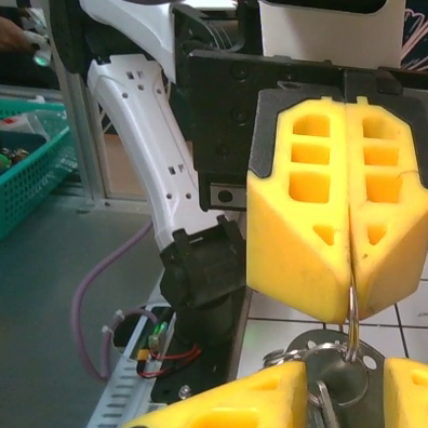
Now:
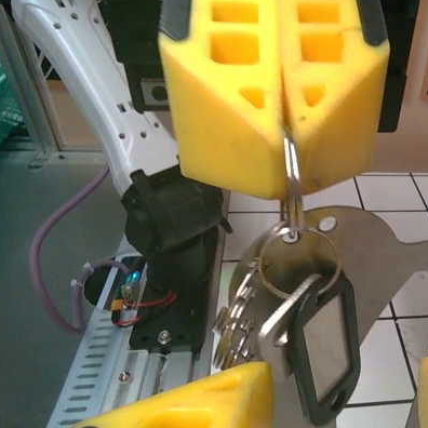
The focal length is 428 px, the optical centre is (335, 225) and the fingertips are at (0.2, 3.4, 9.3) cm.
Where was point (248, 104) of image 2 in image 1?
[320, 240]
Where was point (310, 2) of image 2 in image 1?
[374, 146]
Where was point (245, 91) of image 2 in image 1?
[318, 228]
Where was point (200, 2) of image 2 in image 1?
[282, 144]
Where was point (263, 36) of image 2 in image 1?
[334, 177]
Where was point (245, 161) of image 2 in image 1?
[312, 288]
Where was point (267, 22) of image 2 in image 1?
[338, 164]
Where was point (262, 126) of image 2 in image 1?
[331, 263]
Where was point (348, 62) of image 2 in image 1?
[406, 203]
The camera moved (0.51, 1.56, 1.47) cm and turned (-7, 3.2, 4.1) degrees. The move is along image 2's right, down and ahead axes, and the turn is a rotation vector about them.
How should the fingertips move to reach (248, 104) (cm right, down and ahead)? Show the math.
Match in image 1: (320, 240)
Lens distortion: small
Corrected for the turn = (320, 240) rotated by (7, -3.2, -4.1) degrees = (295, 190)
Parallax in y = 190 - 104 = 86 px
Pixels from centre = 190 - 225 = -35 px
Depth = (focal length · move down - pixels from centre · move ahead) / parallax = (428 · 1.56 - (-35) · 1.47) / 86 = (667.68 - (-51.45)) / 86 = 719.13 / 86 = 8.4 cm
Right of the camera = (x - centre x) · depth / focal length = (248 - 335) · 8.4 / 428 = -1.7 cm
Down from the camera = (y - centre y) · depth / focal length = (104 - 225) · 8.4 / 428 = -2.4 cm
Offset = (right, down, depth) - fingertips = (-1.7, -2.4, 8.4) - (0.2, 3.4, 9.3) = (-1.9, -5.8, -0.9) cm
If I closed now, would that point be between the fingertips? no
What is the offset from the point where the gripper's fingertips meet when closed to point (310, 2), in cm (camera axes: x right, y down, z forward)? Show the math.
Match in image 1: (374, 146)
Lens distortion: small
Corrected for the turn = (374, 146) rotated by (7, -3.2, -4.1) degrees = (343, 89)
Parallax in y = 89 - 2 = 87 px
Pixels from centre = 89 - 225 = -136 px
Depth = (focal length · move down - pixels from centre · move ahead) / parallax = (428 · 1.56 - (-136) · 1.47) / 87 = (667.68 - (-199.92)) / 87 = 867.6 / 87 = 10.0 cm
Right of the camera = (x - centre x) · depth / focal length = (310 - 335) · 10.0 / 428 = -0.6 cm
Down from the camera = (y - centre y) · depth / focal length = (2 - 225) · 10.0 / 428 = -5.2 cm
Offset = (right, down, depth) - fingertips = (-0.6, -5.2, 10.0) - (0.2, 3.4, 9.3) = (-0.8, -8.6, 0.7) cm
If I closed now, would that point be between the fingertips? no
